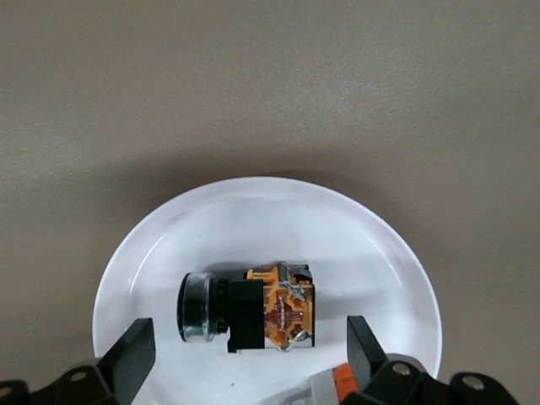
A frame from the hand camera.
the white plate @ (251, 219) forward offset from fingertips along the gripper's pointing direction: 0.015 meters.
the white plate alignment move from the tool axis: 0.000 meters right / 0.050 meters up.
